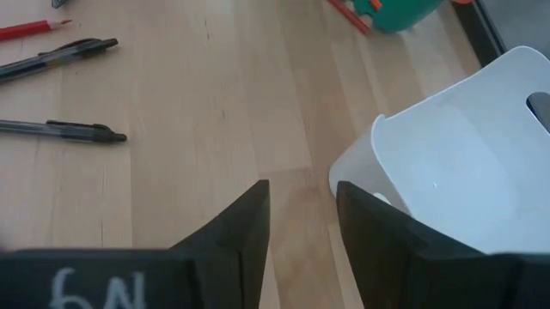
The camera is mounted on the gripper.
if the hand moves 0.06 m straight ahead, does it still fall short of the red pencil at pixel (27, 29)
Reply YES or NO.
YES
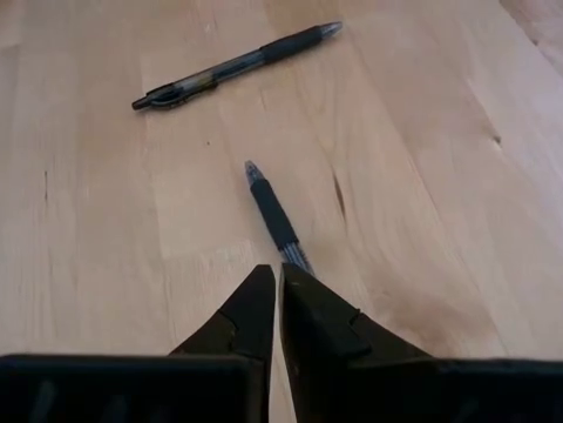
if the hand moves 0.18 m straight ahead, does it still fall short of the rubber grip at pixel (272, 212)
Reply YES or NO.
NO
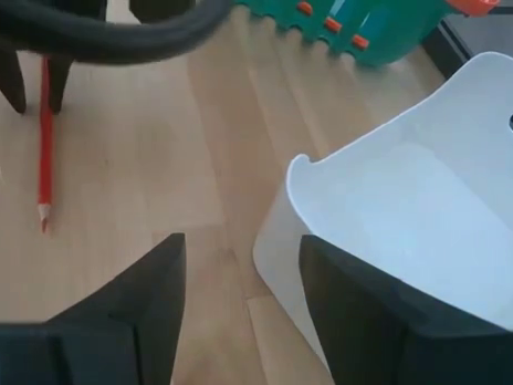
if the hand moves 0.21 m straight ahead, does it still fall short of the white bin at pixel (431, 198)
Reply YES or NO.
NO
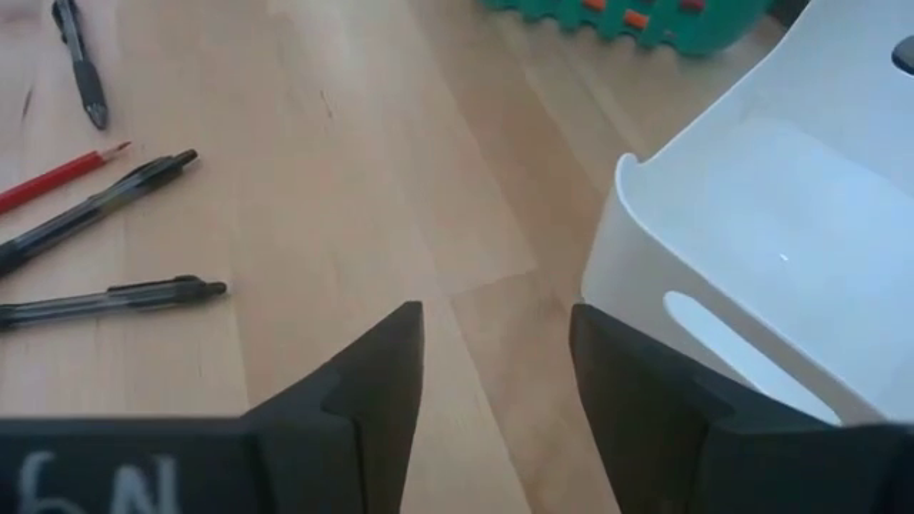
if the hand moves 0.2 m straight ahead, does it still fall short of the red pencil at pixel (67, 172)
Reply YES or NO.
NO
